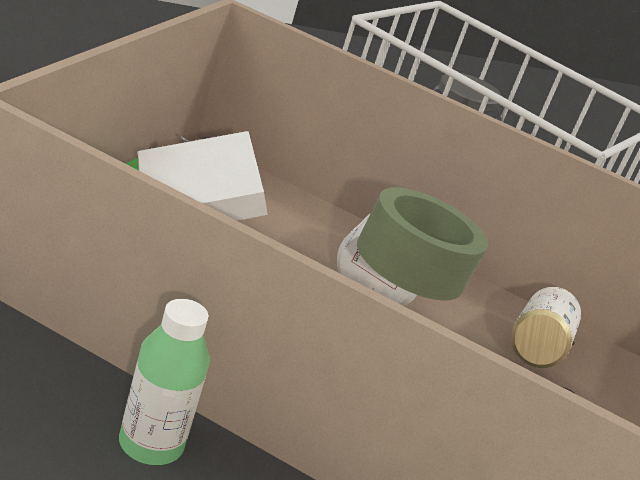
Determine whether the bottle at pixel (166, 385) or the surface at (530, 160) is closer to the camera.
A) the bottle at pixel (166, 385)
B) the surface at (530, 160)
A) the bottle at pixel (166, 385)
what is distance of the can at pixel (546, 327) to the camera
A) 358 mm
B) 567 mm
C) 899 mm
C) 899 mm
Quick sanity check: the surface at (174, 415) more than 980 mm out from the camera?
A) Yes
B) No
B) No
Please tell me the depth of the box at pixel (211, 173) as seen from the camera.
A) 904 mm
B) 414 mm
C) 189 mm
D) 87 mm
A) 904 mm
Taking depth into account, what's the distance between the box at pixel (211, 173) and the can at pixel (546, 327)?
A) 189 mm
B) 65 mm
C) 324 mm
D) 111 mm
C) 324 mm
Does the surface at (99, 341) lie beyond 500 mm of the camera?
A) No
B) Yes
B) Yes
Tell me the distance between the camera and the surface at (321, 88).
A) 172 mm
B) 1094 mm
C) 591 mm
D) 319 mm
B) 1094 mm
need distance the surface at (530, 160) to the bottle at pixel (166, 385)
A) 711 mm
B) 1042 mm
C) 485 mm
C) 485 mm
